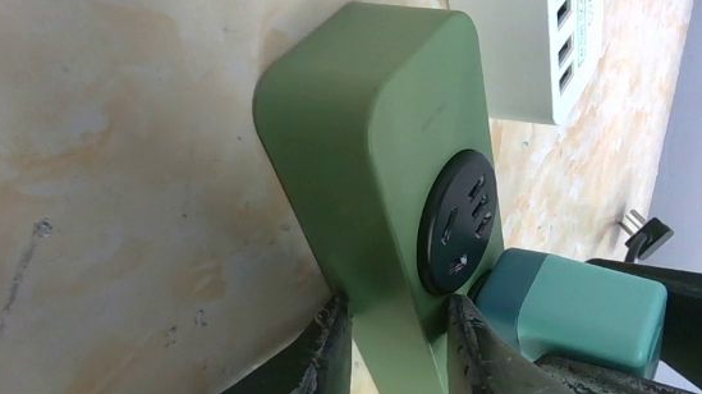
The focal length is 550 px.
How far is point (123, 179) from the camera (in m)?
0.09
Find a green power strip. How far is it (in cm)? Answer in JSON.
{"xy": [368, 97], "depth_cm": 10.1}
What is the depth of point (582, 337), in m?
0.14
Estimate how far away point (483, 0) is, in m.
0.16
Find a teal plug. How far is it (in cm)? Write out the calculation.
Position in the image: (564, 306)
Edges: (474, 296), (661, 325)
Size in pixels = sqrt((661 - 474)^2 + (325 - 296)^2) = 189 px
Physical size ≈ 4.8 cm
Depth = focal length * physical size / size in pixels = 550 * 4.8 / 189 = 14.0 cm
